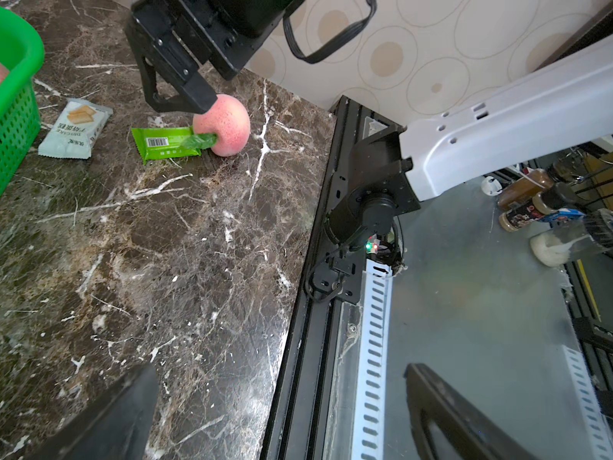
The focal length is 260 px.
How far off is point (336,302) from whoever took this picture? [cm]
Roughly 35.0 centimetres

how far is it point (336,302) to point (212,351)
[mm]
Roughly 165 millimetres

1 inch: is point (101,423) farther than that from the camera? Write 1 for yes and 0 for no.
1

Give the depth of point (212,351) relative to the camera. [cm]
Roughly 26.6 centimetres

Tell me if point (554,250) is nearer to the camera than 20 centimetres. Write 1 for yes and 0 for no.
0

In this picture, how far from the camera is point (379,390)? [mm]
Roughly 321 millimetres

